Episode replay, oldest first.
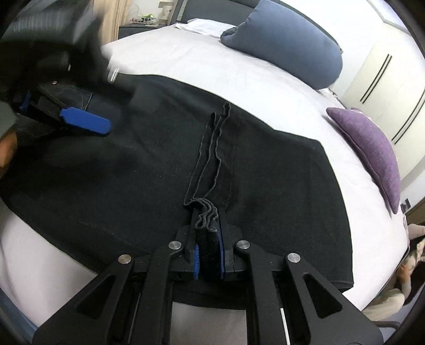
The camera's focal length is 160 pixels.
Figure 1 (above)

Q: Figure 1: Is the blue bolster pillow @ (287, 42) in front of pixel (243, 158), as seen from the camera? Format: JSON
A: {"result": false}
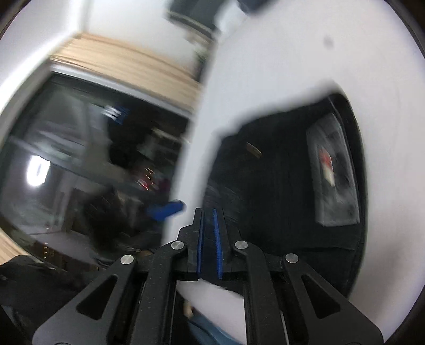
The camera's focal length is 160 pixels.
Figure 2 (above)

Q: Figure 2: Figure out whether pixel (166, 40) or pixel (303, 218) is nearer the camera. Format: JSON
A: {"result": "pixel (303, 218)"}
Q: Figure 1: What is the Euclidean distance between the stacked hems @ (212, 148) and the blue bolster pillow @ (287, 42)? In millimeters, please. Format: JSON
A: {"result_mm": 857}
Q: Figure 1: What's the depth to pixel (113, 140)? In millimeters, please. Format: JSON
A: {"result_mm": 150}
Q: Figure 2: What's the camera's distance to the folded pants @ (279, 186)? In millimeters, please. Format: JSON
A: {"result_mm": 170}
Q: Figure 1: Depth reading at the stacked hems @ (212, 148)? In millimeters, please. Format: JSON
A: {"result_mm": 182}
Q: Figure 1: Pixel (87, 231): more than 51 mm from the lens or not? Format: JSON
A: {"result": true}
